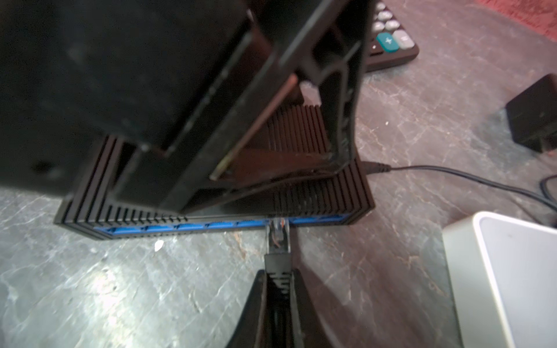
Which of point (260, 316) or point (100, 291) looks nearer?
point (260, 316)

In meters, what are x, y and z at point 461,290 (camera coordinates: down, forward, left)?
(0.060, 0.103, -0.098)

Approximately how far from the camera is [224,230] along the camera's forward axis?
0.354ft

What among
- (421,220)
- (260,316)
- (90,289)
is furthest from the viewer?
(421,220)

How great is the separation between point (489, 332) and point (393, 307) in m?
0.04

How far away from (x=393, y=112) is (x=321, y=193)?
0.12 meters

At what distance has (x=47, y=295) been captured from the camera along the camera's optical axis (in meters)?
0.09

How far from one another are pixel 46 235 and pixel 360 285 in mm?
165

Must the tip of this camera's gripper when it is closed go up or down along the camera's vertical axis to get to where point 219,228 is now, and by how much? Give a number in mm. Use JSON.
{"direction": "up", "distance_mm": 20}

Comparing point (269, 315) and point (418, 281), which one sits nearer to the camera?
point (269, 315)

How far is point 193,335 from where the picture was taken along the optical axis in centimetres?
8.7

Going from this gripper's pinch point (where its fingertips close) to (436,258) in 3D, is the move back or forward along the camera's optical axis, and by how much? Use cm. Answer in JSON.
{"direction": "forward", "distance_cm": 2.1}

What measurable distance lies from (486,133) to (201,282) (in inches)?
9.77

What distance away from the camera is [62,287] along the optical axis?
0.298 feet

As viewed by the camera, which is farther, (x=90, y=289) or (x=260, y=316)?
(x=90, y=289)

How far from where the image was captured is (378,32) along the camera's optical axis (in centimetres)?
20.0

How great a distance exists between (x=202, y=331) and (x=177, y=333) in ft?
0.04

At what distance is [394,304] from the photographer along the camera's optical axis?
102mm

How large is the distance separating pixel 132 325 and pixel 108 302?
16 mm

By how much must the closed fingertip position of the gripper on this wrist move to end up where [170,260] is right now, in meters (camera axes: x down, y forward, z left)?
(-0.006, 0.006, 0.053)

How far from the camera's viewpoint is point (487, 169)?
0.499ft

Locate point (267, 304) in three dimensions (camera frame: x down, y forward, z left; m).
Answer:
(0.048, 0.073, 0.003)

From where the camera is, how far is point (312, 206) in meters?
0.09

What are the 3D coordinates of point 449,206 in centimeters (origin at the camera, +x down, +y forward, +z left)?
(2.4, 13.3, -11.8)

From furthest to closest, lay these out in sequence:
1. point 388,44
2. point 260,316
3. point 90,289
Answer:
point 388,44 → point 90,289 → point 260,316

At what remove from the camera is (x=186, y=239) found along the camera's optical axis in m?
0.11

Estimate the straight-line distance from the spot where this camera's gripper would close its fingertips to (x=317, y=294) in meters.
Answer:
0.03
